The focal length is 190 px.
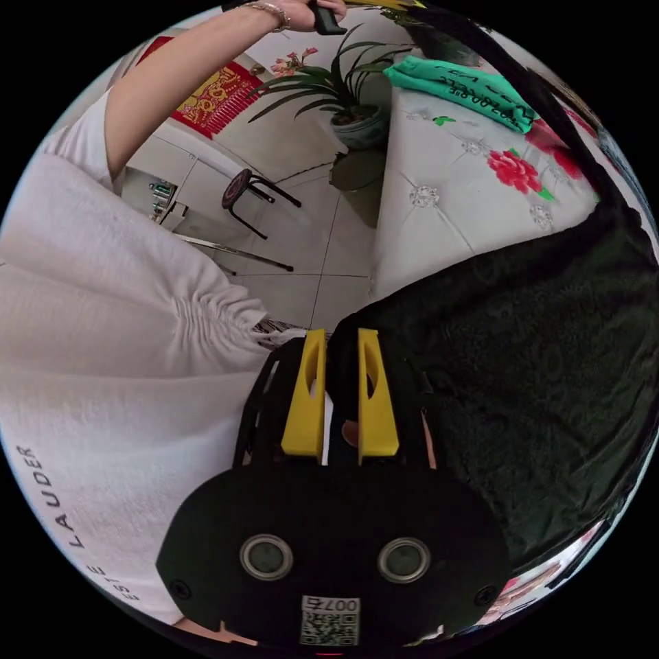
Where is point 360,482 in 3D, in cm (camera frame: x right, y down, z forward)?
(0.9, 4.1, 4.5)

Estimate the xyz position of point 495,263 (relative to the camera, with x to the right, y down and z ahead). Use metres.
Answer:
(0.179, -0.079, 0.154)

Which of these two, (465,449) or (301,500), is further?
(465,449)

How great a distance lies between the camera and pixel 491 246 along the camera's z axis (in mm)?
168

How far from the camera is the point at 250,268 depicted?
5.865ft

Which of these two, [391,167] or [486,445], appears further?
[391,167]

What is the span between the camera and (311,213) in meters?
1.456

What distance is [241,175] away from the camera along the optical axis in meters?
1.251

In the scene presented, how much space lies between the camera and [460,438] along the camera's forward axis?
0.167m

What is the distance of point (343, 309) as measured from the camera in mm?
1163

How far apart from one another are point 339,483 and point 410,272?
235 mm

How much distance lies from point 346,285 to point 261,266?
961 mm

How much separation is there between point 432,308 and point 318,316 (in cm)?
109.3

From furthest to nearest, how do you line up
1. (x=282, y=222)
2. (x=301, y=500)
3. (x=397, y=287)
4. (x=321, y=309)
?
(x=282, y=222) > (x=321, y=309) > (x=397, y=287) > (x=301, y=500)

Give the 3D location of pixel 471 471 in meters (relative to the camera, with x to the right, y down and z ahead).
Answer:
(0.164, 0.157, 0.154)

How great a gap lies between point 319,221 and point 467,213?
145.8cm

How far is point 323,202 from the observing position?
1400 millimetres

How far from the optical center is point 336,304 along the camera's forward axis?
1196mm

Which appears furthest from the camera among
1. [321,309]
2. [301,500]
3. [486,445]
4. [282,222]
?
[282,222]

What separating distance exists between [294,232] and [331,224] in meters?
0.393

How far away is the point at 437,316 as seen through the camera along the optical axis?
7.41 inches

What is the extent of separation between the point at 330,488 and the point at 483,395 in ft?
0.661

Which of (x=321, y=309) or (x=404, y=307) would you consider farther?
(x=321, y=309)
